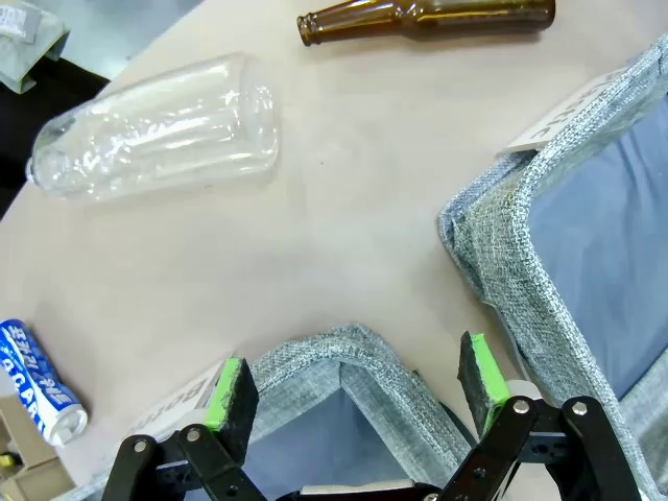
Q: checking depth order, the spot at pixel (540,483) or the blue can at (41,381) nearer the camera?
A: spot at pixel (540,483)
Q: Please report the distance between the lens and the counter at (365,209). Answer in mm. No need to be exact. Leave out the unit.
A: 256
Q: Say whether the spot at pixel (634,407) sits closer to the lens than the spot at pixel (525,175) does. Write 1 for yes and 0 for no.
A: 0
